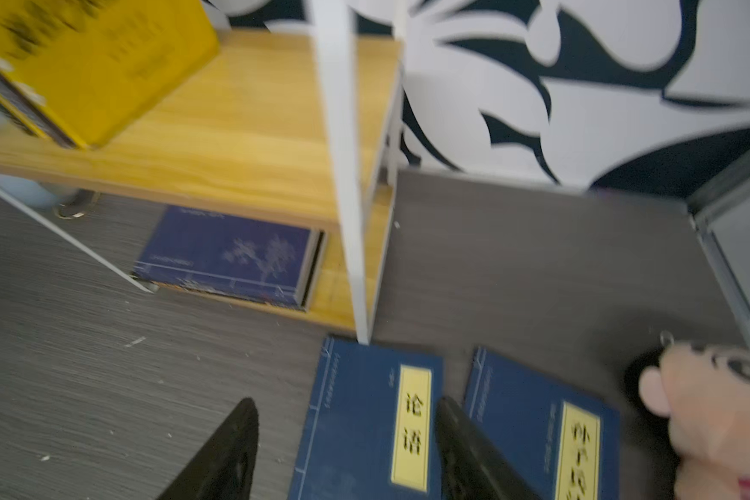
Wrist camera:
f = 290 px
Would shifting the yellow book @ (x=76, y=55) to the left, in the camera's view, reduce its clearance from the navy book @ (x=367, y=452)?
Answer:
No.
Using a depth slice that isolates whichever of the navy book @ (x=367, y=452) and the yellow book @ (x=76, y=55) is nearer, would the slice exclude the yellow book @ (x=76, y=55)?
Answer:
No.
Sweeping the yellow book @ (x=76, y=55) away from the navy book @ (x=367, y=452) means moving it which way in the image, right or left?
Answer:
Left.
